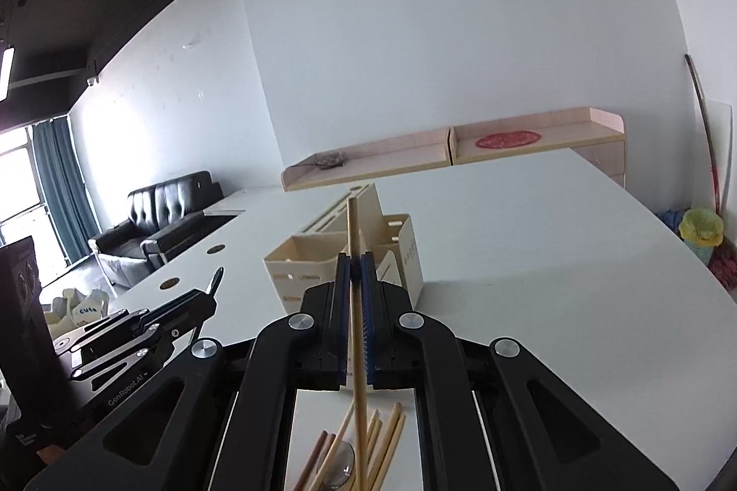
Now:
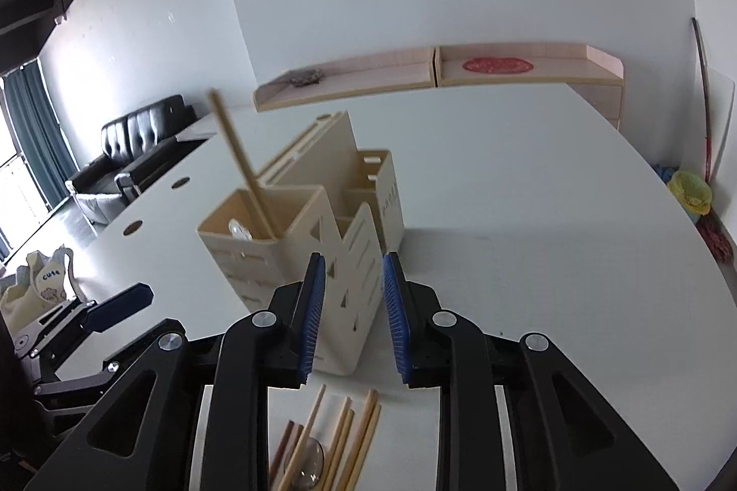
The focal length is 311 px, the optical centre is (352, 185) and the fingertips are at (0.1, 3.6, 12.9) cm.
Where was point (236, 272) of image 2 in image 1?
[294, 292]
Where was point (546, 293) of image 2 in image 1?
[547, 326]
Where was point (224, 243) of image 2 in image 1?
[287, 268]
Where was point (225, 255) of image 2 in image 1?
[285, 279]
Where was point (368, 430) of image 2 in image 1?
[393, 437]
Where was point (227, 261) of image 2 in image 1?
[286, 284]
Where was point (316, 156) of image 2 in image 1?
[351, 216]
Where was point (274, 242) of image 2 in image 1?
[327, 264]
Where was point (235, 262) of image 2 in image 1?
[293, 284]
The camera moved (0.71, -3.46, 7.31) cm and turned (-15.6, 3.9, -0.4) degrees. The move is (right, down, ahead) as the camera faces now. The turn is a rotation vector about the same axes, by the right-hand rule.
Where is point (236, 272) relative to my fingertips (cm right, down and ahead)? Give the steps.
Same point in image 1: (294, 292)
Lens distortion: small
Without the rotation = (294, 292) rotated by (15.6, -3.9, 0.4) degrees = (275, 204)
Disparity in y = 204 - 272 = -68 px
Pixels from centre = 204 - 185 = 19 px
Depth = (focal length · move down - pixels from centre · move ahead) / disparity = (311 · (-3.46) - 19 · 7.31) / (-68) = (-1076.06 - 138.89) / (-68) = -1214.95 / (-68) = 17.9 cm
Right of the camera ≈ -7.2 cm
Down from the camera ≈ 5.4 cm
Offset = (right, down, depth) - fingertips = (-7.2, 5.4, 17.9) - (0.1, 3.6, 12.9) = (-7.3, 1.8, 5.0) cm
Is that point where the fingertips would close? no
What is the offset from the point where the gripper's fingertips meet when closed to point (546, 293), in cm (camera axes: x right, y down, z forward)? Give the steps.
Same point in image 1: (547, 326)
Lens distortion: too large to triangulate
Estimated depth ≈ 25.7 cm
Right of the camera ≈ 19.7 cm
Down from the camera ≈ 11.0 cm
Offset = (right, down, depth) - fingertips = (19.7, 11.0, 25.7) - (0.1, 3.6, 12.9) = (19.6, 7.4, 12.8) cm
Is that point where the fingertips would close? no
